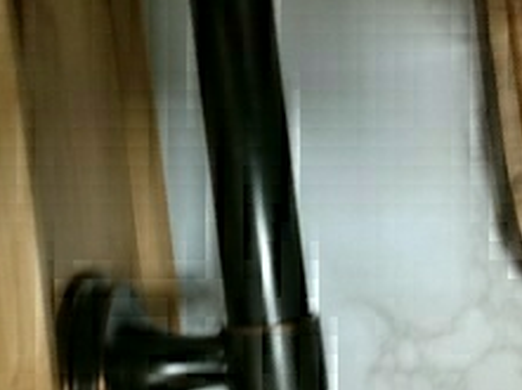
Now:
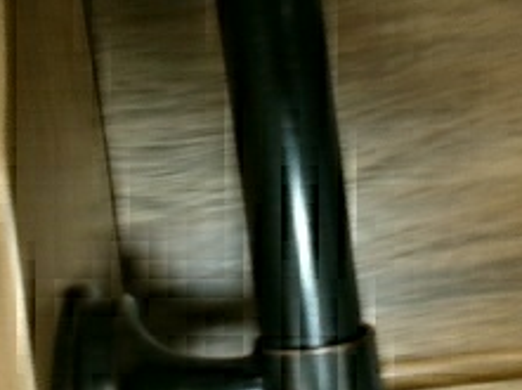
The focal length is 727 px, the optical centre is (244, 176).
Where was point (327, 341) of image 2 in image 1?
moved
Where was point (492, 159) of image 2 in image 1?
out of view
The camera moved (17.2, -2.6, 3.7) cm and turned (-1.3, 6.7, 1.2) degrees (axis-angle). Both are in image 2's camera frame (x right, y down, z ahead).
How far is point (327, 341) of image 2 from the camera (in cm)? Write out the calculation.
Same point in image 1: it moved, so can't triangulate
Estimated depth ≈ 14.3 cm
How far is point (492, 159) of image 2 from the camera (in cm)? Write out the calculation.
Same point in image 1: out of view, so can't triangulate
Estimated depth ≈ 21.6 cm
